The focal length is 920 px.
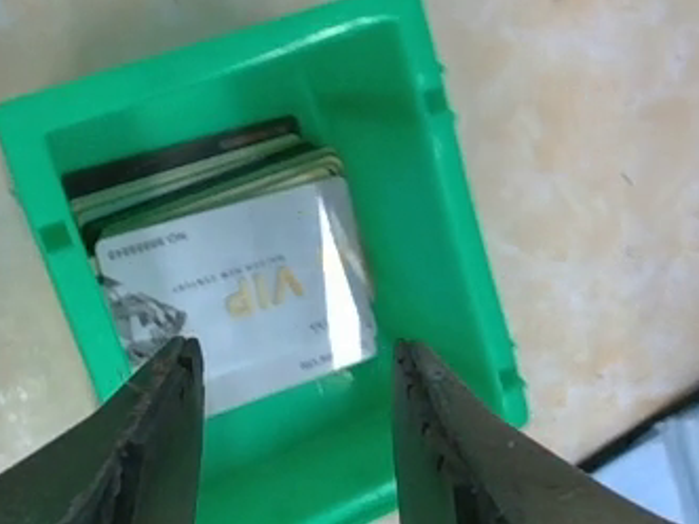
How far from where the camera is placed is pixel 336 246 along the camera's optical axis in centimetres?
30.7

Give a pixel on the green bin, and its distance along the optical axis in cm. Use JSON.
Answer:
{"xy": [452, 267], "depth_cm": 27.5}

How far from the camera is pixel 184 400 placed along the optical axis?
121 millimetres

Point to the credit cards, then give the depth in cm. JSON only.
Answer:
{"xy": [241, 301], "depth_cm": 29.7}

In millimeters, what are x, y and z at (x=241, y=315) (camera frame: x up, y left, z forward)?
(-18, 36, 298)

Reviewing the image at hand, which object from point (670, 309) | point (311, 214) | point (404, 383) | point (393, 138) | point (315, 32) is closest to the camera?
point (404, 383)

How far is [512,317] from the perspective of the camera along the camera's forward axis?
378mm

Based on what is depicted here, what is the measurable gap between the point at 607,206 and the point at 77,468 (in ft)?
1.084

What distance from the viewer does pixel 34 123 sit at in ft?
0.712

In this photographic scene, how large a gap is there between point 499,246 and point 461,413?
26.5cm

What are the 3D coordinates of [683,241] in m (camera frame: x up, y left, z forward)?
(0.009, -0.146, 0.409)

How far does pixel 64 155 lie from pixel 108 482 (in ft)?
0.725

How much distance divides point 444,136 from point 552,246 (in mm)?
135

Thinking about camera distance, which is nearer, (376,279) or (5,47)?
(5,47)

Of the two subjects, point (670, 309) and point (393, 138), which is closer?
point (393, 138)

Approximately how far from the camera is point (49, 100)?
0.218 meters

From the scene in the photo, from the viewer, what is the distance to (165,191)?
29.9 centimetres

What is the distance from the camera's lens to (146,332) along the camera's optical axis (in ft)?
0.940

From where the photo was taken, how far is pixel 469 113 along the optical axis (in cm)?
35.5
